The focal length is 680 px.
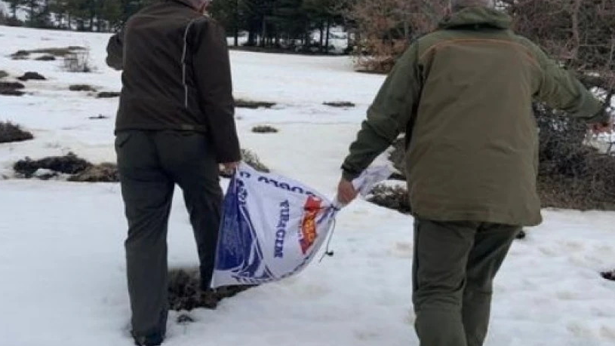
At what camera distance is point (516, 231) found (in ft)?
10.5

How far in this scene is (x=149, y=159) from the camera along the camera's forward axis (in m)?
3.74

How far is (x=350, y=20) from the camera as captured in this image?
37947 mm

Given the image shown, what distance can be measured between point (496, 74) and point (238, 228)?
5.50 feet

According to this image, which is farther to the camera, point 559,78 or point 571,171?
point 571,171

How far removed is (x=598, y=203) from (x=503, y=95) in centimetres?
529

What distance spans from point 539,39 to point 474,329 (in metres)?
5.57

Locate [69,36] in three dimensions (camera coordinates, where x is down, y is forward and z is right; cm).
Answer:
(-832, 4101, -1448)

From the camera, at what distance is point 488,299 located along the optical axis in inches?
134

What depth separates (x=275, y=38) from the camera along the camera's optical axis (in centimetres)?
4939

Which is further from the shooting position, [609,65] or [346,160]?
[609,65]

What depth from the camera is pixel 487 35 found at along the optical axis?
3110 mm

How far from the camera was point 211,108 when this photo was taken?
376cm

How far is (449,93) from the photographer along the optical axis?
3.01 meters

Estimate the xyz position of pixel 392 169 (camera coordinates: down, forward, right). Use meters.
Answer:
(-0.02, 3.99, 0.50)

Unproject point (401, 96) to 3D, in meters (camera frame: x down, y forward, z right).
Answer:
(-0.35, 3.11, 0.43)

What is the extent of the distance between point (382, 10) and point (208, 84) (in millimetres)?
17514

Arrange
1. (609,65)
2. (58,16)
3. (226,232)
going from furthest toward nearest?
(58,16) > (609,65) > (226,232)

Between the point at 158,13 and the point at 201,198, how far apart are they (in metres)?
1.10

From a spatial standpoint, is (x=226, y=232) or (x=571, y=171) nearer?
(x=226, y=232)

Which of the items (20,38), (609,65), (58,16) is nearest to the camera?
(609,65)

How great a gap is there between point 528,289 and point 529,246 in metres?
1.07

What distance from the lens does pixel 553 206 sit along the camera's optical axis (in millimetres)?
7508
